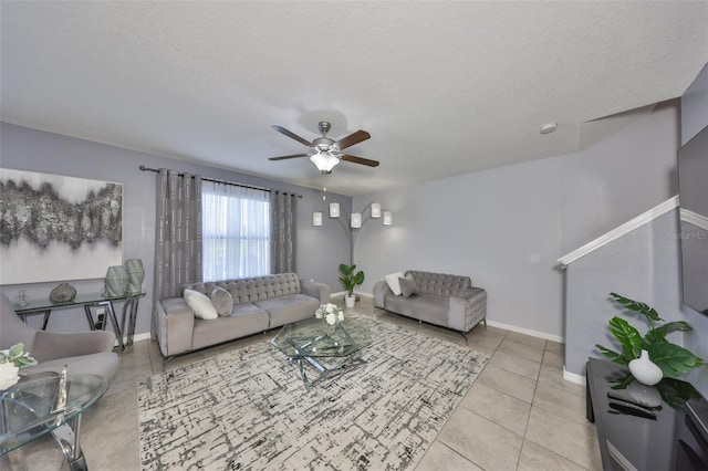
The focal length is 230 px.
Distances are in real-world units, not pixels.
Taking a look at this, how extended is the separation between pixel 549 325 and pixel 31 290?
6.45 metres

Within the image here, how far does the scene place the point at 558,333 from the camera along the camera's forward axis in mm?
3236

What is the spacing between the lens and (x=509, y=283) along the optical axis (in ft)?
12.1

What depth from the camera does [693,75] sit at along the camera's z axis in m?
1.69

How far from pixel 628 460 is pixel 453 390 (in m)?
1.22

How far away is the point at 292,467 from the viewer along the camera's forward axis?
56.2 inches

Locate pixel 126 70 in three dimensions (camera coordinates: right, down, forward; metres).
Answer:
(-1.63, -1.19, 1.65)

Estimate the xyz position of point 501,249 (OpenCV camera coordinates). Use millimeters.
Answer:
(2417, 226, 3760)

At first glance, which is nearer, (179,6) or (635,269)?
(179,6)

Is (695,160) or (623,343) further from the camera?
(623,343)

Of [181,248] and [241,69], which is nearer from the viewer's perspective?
[241,69]

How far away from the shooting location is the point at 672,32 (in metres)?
1.34

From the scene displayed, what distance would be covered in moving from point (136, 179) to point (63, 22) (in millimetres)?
2324

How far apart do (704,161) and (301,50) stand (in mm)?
2515

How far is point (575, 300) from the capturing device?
2.31 m

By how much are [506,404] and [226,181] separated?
4600 millimetres

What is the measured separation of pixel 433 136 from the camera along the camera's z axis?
2680 mm

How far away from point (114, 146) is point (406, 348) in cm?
462

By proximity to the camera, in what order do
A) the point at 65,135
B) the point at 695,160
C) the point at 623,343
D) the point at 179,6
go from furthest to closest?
the point at 65,135 > the point at 623,343 > the point at 695,160 > the point at 179,6

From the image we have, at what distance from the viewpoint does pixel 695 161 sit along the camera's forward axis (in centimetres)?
145

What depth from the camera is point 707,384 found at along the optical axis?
1.47m

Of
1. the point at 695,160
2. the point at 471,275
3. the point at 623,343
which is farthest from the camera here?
the point at 471,275

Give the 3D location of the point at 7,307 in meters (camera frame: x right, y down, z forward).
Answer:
(-2.95, 0.62, 1.96)
